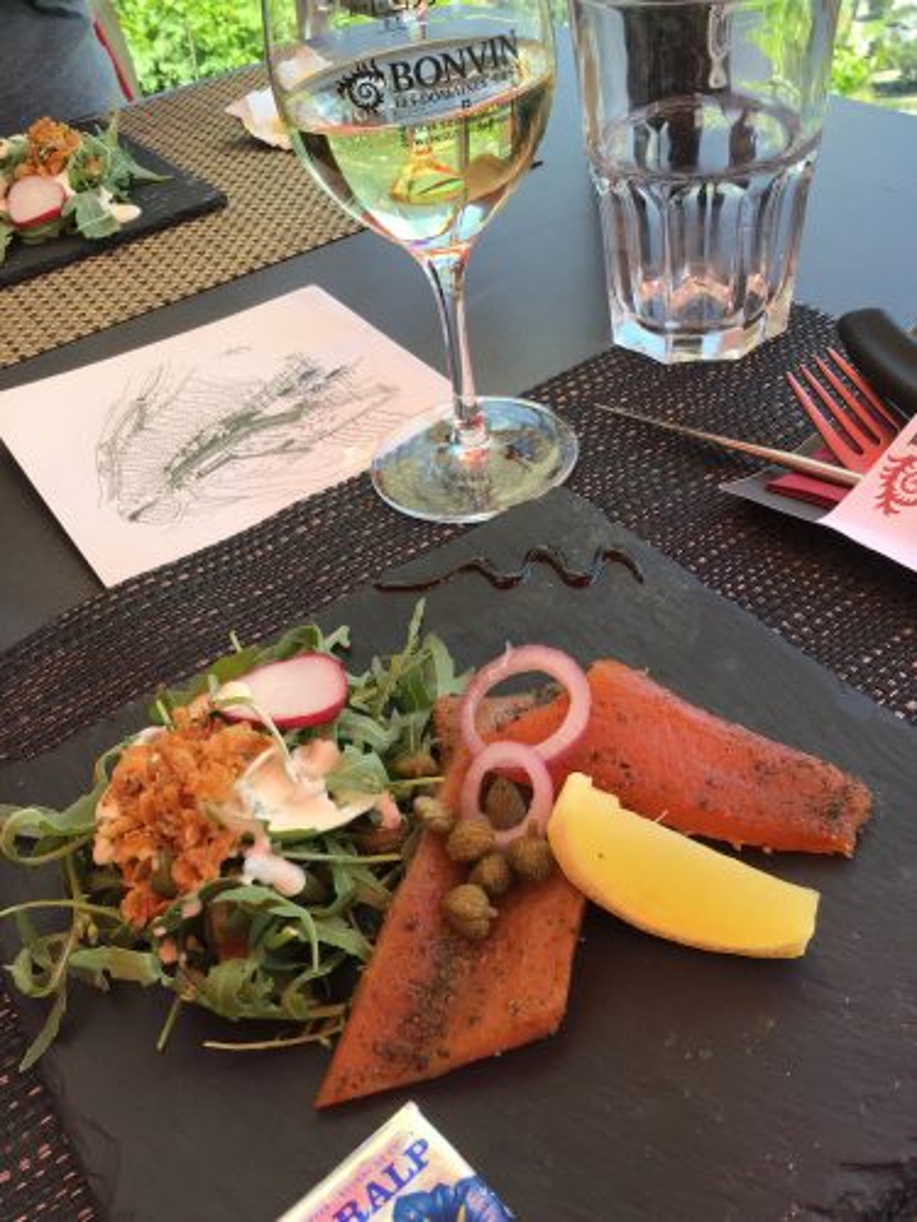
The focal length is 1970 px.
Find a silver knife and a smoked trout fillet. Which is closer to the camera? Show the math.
Silver knife: at (749, 450), depth ≈ 65.1 cm
Smoked trout fillet: at (448, 971), depth ≈ 49.7 cm
Depths: 49.7 < 65.1
Closer: smoked trout fillet
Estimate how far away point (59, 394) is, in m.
0.777
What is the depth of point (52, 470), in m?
0.723
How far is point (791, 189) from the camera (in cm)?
71.5
